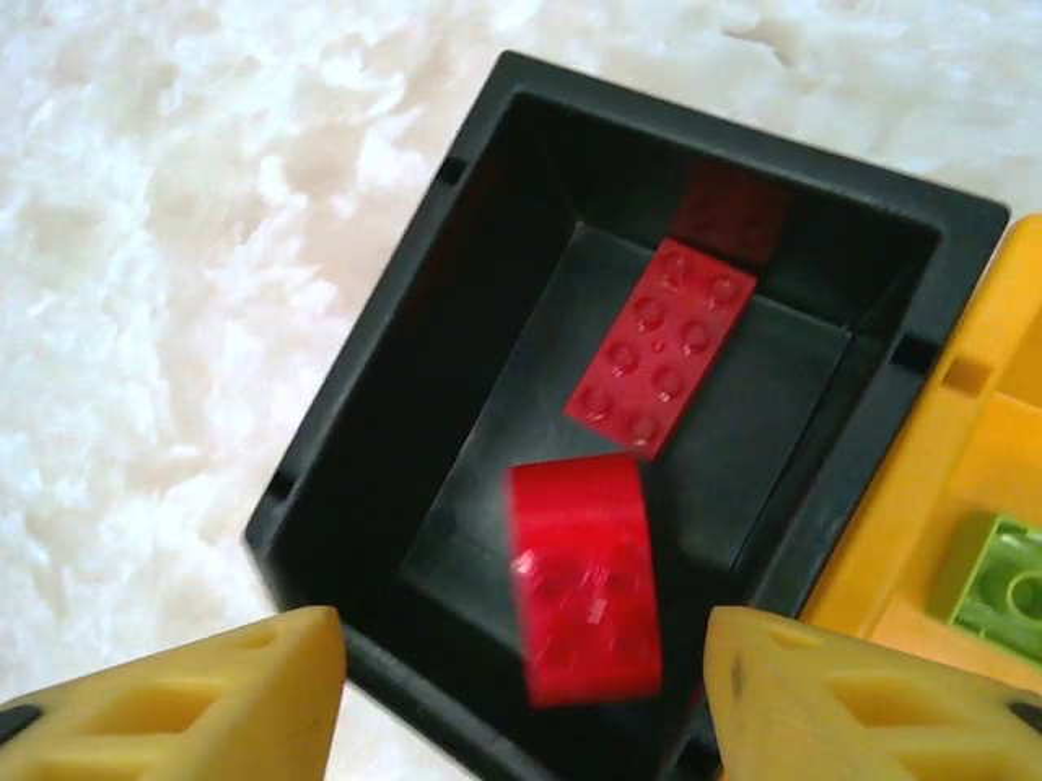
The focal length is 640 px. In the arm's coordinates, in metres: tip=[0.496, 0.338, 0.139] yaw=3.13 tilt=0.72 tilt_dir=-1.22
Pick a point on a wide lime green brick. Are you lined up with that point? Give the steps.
Wide lime green brick: pixel (985, 594)
Spot straight below the gripper: (595, 603)
Gap right in the image ≈ 0.093 m
Gap up in the image ≈ -0.001 m
Image right, in the arm's axes = (cos(yaw), sin(yaw)) = (cos(3.13), sin(3.13)) = (-1.000, 0.012)
Image up, in the arm's axes = (-sin(yaw), cos(yaw)) = (-0.012, -1.000)
Move = gap right × image right + gap up × image up = 0.093 × (-1.000, 0.012) + (-0.001) × (-0.012, -1.000) = (-0.093, 0.002) m
Target = tip + move = (0.496, 0.338) + (-0.093, 0.002) = (0.403, 0.340) m
Distance to move = √((-0.093)² + 0.002²) = 0.093 m
Lined up (within 0.02 m)? 0.093 ≥ 0.02, so no
